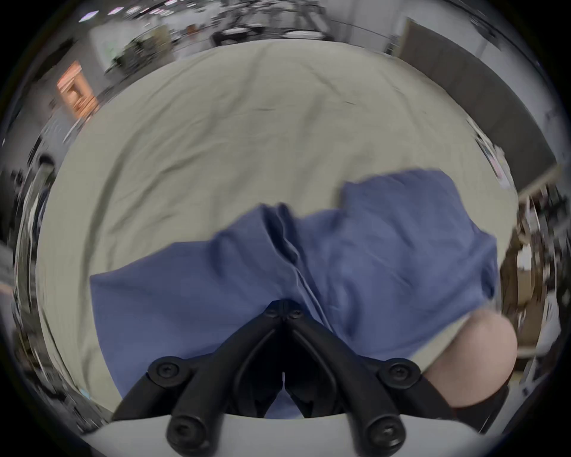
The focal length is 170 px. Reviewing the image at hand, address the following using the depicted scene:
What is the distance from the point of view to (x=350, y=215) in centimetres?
15.3

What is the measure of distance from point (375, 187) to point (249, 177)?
132 mm

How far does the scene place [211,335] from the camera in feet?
0.41

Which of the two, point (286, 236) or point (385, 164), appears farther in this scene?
point (385, 164)

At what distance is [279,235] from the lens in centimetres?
14.6

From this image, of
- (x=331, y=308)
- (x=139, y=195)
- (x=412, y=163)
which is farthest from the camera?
(x=412, y=163)

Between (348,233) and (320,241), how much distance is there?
1.06 inches

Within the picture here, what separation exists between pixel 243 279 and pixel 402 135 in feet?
0.97

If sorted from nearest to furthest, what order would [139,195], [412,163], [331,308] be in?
[331,308] → [139,195] → [412,163]

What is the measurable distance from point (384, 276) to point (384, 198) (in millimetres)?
79

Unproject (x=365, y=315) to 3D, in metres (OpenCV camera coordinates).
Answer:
(0.070, 0.075, 0.125)

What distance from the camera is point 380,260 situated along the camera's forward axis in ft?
0.47

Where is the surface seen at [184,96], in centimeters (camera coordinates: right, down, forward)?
(-20.2, -26.5, 22.6)

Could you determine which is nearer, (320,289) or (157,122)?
(320,289)

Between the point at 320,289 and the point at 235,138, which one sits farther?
the point at 235,138

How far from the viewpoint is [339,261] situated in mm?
139

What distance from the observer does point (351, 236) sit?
146 mm

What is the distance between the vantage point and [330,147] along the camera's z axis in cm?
17.4

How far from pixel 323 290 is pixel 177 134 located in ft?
0.87

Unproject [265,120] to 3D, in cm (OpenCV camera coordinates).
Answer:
(-2.7, -14.1, 18.8)

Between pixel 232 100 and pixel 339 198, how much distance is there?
0.746 ft

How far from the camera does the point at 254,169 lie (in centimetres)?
16.0

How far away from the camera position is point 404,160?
0.18 meters
